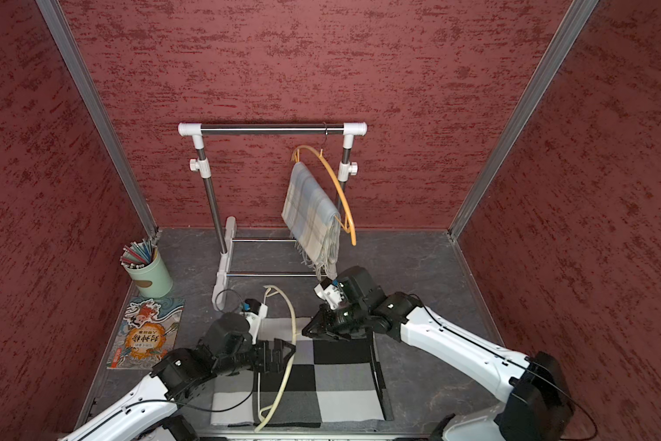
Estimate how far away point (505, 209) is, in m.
1.00
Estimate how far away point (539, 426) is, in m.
0.41
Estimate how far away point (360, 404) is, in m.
0.82
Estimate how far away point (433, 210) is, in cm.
120.5
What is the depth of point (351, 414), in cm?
80.5
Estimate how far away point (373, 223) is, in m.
1.25
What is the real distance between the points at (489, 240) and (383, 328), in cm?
72.7
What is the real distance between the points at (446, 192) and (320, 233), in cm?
56.8
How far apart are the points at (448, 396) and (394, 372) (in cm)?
14.7
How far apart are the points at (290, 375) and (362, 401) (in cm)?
22.8
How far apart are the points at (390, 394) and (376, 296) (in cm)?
37.4
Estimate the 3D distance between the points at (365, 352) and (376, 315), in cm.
36.9
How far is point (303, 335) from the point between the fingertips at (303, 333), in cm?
1.1
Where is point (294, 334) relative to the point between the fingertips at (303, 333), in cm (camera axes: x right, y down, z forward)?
-2.2, 0.5, 1.5
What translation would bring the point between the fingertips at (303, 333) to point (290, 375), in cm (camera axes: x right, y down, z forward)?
-3.1, 9.3, -2.4
